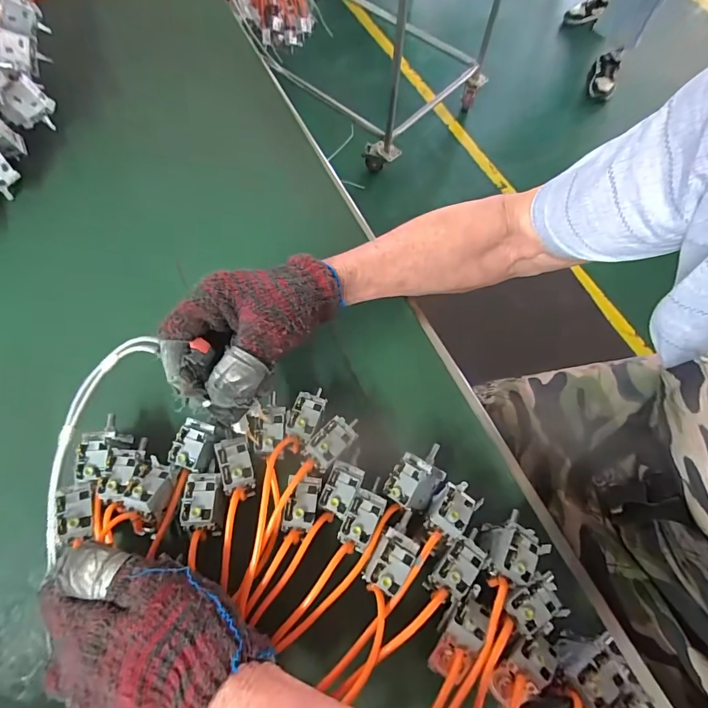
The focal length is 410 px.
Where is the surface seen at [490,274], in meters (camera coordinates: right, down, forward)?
(0.131, -0.077, 0.394)

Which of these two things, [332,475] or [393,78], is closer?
[332,475]

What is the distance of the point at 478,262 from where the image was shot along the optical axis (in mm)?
380

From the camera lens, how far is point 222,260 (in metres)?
0.560

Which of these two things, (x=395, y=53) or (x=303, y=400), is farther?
(x=395, y=53)

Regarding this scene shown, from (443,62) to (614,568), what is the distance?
1744mm

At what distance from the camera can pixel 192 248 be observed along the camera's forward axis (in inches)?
21.39

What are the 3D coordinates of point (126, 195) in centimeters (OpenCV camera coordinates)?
(-29.4, -20.5, 51.6)

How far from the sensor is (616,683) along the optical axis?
0.268 m

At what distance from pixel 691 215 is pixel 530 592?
26.2 cm

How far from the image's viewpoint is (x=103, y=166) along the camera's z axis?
51.2 cm

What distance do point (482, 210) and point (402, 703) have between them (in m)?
0.402

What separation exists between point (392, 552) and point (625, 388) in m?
0.302

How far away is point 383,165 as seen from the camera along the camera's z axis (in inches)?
54.56

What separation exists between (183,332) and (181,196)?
354 millimetres

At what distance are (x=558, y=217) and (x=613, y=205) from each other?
4.3 cm

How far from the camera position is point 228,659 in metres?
0.233

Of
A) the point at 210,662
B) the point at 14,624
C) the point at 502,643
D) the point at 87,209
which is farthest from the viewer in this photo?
the point at 87,209

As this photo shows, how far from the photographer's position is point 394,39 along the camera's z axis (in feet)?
4.852

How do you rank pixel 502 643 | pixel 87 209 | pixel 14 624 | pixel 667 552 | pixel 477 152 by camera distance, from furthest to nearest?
1. pixel 477 152
2. pixel 87 209
3. pixel 667 552
4. pixel 14 624
5. pixel 502 643

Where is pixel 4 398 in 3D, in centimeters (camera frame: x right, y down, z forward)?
(-36.0, 4.5, 41.4)

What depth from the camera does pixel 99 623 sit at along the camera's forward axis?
24.0cm

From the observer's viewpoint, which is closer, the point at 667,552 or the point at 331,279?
the point at 331,279
